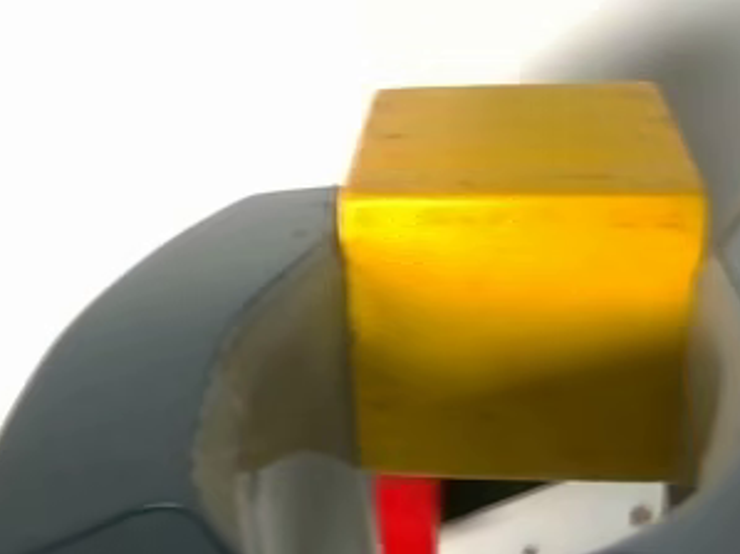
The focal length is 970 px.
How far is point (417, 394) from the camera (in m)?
0.111
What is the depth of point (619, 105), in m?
0.123
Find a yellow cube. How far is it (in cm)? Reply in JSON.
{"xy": [523, 223], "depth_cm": 9.9}
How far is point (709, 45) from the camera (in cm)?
25.0
